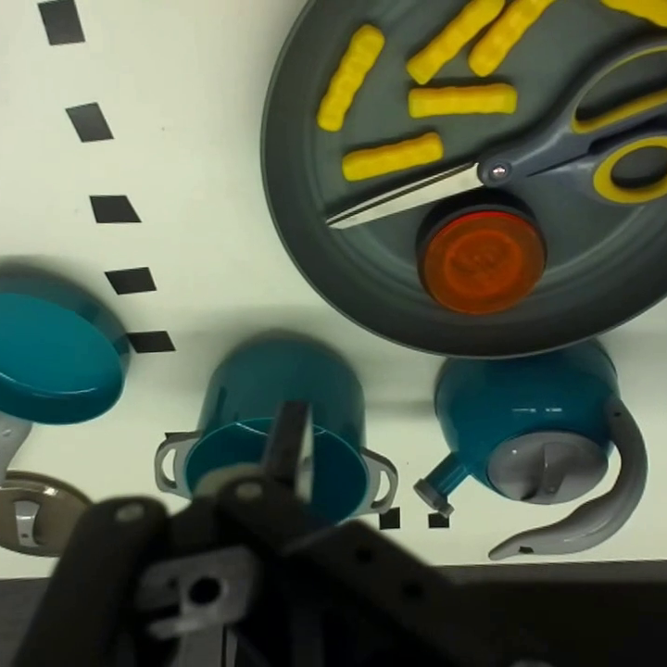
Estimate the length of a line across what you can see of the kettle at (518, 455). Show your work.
Physical size: about 12.5 cm
Edge pixels: (436, 466), (642, 439)
Size in pixels = sqrt((642 - 436)^2 + (466 - 439)^2) = 208 px
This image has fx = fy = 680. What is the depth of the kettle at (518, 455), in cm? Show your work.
Depth = focal length * physical size / size in pixels = 680 * 12.5 / 208 = 40.9 cm
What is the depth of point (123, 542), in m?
0.10
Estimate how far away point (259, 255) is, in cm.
41.0
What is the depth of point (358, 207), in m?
0.37
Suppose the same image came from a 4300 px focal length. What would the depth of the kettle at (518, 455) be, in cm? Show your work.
Depth = focal length * physical size / size in pixels = 4300 * 12.5 / 208 = 258.4 cm
